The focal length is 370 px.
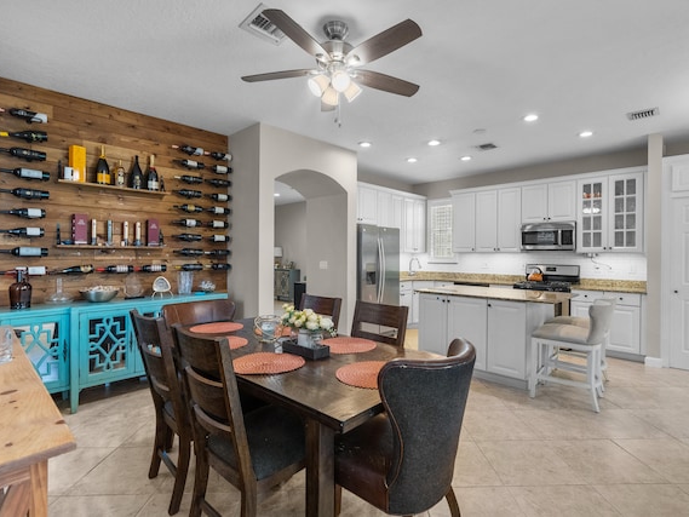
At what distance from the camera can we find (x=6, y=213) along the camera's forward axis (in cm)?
319

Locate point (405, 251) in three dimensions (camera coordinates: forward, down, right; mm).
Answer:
(6701, -134, 1110)

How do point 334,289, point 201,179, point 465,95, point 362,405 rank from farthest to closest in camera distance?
point 334,289
point 201,179
point 465,95
point 362,405

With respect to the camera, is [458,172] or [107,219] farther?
[458,172]

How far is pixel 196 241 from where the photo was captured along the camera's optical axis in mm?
4262

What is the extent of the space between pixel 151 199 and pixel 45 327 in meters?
1.54

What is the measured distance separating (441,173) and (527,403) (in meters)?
4.19

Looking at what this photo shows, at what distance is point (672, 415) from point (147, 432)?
4.04m

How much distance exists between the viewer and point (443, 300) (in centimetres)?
398

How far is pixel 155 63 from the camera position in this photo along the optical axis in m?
2.86

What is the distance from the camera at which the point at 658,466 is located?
219cm

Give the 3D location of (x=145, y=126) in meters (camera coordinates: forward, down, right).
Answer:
(3.91, -1.36, -2.03)

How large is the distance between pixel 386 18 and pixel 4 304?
3691 millimetres

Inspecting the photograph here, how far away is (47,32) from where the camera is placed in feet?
8.15

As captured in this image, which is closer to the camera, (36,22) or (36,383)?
(36,383)

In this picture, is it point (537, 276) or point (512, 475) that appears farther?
point (537, 276)

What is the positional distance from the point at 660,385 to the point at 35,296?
19.2ft

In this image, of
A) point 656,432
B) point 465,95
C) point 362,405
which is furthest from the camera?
point 465,95

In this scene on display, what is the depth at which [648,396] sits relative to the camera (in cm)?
326

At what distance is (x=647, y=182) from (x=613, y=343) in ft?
6.65

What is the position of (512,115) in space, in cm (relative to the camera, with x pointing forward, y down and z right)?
(372, -146, 172)

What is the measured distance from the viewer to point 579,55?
2.58m

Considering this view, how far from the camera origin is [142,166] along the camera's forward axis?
12.8 ft
